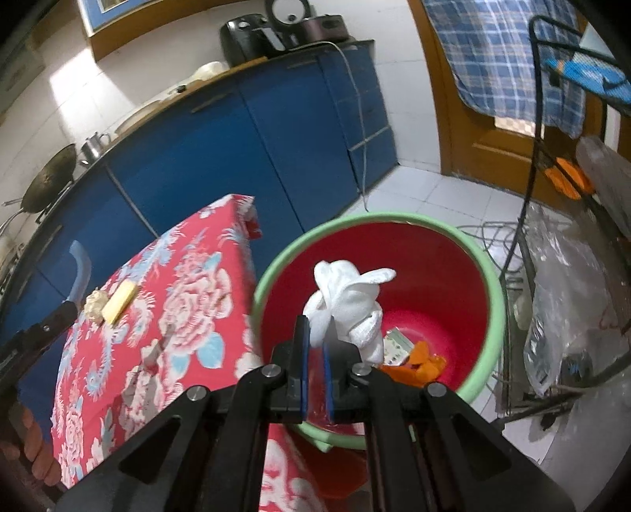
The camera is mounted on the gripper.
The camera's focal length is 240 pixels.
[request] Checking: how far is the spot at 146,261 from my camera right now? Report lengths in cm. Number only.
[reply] 37.8
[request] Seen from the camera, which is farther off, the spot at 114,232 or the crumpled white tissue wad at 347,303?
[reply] spot at 114,232
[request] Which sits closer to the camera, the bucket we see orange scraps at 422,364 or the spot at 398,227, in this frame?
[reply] spot at 398,227
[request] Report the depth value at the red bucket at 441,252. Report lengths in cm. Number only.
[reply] 24.0
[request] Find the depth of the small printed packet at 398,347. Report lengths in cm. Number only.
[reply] 37.5
